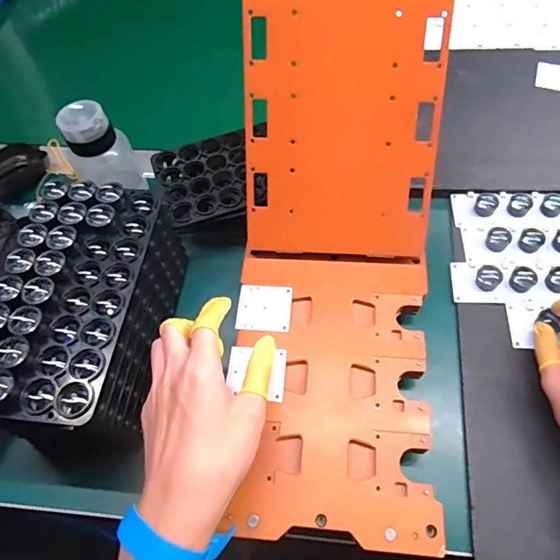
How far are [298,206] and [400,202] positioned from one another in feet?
0.290

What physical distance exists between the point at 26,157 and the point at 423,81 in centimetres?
45.9

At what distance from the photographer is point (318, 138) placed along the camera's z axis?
38.2 centimetres

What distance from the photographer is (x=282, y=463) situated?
347mm

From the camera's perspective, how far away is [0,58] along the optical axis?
79.2 centimetres

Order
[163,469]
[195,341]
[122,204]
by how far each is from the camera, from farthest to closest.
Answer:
1. [122,204]
2. [195,341]
3. [163,469]

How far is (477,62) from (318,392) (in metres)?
0.471

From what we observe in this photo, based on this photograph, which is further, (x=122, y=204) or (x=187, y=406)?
(x=122, y=204)

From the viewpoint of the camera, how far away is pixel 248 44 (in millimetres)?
360

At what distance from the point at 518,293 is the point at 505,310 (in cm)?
2.1

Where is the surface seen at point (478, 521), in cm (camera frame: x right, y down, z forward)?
(15.1, 18.2, 34.5)

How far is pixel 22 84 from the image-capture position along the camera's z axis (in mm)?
876

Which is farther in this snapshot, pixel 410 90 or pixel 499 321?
pixel 499 321

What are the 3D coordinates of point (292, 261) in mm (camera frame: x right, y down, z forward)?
(12, -18, 430)

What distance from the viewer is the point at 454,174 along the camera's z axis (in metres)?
0.498

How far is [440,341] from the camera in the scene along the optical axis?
415 mm

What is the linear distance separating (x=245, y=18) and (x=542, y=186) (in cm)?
35.0

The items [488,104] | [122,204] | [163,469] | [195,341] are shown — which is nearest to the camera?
[163,469]

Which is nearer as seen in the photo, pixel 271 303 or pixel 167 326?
pixel 167 326

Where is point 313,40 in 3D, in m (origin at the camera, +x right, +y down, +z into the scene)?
(0.027, -0.188, 0.354)

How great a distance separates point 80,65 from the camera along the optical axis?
0.935 m

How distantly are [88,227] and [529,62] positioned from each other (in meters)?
0.562

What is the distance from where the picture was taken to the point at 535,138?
1.705 ft
